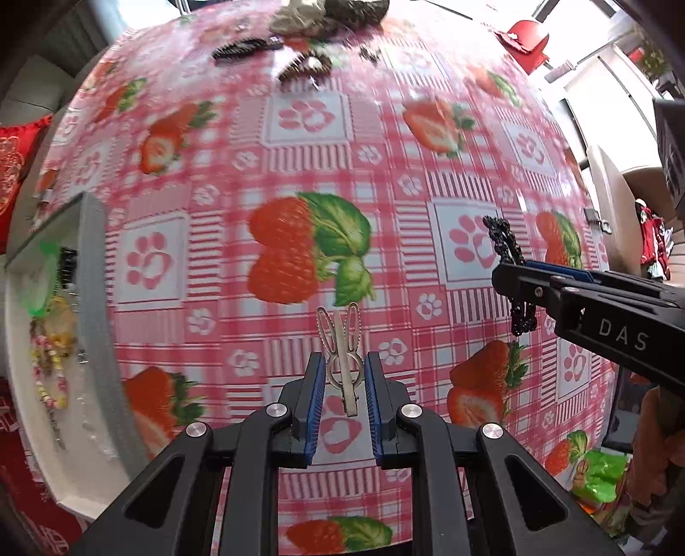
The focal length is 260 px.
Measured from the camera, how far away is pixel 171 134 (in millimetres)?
177

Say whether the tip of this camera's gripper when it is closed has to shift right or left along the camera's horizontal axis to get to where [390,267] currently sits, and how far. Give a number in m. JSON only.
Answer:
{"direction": "right", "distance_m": 0.031}

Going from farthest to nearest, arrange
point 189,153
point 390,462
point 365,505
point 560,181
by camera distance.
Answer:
point 560,181, point 189,153, point 365,505, point 390,462

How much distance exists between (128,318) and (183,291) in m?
0.058

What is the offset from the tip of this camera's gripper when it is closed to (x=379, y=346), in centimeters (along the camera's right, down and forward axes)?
(2.3, 0.1, 4.2)

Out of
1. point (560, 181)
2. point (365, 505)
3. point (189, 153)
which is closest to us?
point (365, 505)

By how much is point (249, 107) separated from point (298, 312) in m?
0.194

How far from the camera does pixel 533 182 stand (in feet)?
0.700

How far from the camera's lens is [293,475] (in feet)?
0.507

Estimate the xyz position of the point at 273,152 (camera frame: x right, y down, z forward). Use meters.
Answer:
(-0.057, -0.112, 0.184)

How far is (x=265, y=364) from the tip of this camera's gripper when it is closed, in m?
0.063

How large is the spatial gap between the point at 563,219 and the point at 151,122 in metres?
0.461

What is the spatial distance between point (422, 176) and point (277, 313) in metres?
0.155

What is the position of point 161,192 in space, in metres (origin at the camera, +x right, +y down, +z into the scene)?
(-0.153, -0.083, 0.169)

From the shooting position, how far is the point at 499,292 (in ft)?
0.474

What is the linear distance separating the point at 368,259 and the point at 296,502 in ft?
0.626

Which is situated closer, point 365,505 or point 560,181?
point 365,505

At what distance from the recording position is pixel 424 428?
67 millimetres

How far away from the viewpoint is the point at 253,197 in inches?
6.98

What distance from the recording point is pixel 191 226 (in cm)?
16.9

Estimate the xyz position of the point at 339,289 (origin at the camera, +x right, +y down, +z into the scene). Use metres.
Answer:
(-0.004, -0.002, 0.175)

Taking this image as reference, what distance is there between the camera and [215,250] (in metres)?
0.169

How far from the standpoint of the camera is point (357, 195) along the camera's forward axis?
0.186 meters

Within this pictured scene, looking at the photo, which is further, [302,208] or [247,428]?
[302,208]

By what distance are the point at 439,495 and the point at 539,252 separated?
242 millimetres

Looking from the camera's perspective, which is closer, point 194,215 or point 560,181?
point 194,215

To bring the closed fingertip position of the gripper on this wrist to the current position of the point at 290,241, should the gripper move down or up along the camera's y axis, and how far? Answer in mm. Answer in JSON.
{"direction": "up", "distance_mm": 70}
